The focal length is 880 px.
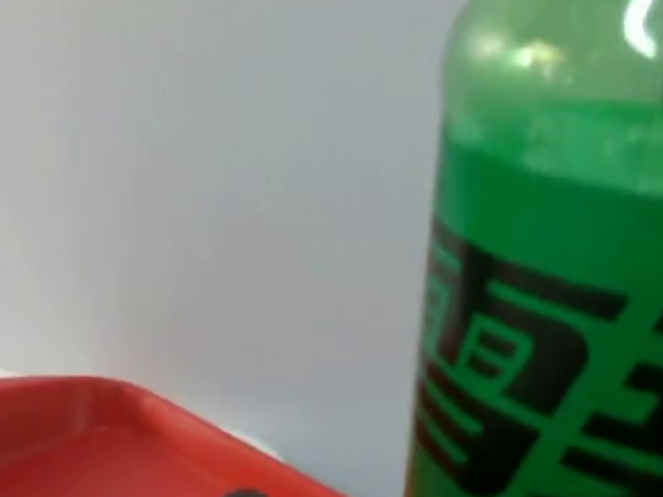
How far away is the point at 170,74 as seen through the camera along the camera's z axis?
1.055ft

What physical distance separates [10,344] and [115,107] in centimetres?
12.7

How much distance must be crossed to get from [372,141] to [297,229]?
4.4 cm

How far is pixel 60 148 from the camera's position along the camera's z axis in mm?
351

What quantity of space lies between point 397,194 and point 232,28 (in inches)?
3.16

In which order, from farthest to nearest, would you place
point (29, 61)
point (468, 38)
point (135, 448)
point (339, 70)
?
point (29, 61)
point (135, 448)
point (339, 70)
point (468, 38)

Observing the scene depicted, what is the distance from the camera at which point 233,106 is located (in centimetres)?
31.5

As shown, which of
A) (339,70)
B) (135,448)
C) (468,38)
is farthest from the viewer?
(135,448)

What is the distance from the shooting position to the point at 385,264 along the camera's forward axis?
306 mm

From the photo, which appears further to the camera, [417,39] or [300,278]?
[300,278]

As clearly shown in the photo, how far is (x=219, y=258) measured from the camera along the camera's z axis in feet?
1.096

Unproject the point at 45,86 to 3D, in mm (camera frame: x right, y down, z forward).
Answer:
(-110, -62, 346)

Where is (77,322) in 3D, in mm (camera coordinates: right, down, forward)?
(-108, 31, 372)

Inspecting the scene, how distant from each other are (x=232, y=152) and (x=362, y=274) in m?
0.064

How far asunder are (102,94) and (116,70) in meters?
0.012

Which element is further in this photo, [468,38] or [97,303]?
[97,303]

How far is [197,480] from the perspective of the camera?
302 millimetres

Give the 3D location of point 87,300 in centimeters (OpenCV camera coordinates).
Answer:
(-10.2, 2.2, 36.6)

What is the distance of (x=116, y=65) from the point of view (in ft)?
1.082

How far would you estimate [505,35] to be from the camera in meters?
0.259

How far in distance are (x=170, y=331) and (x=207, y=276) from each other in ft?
0.106

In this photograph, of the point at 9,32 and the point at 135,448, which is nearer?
the point at 135,448

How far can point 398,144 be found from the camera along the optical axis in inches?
11.53
